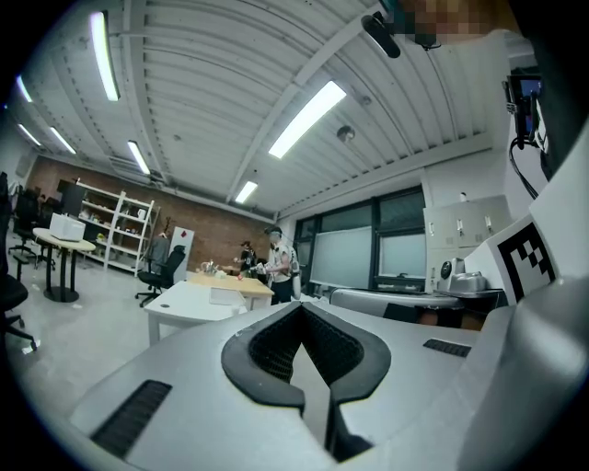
- Give me the direct distance from the white table at pixel (183,303) to the point at (255,165). [feet]
- 8 feet
- Estimate the true distance between the point at (273,188) and the point at (186,212). [feet]
- 9 feet
- Which is closer to where the photo was taken from, the white table at pixel (183,303) or the point at (267,178)?
- the white table at pixel (183,303)
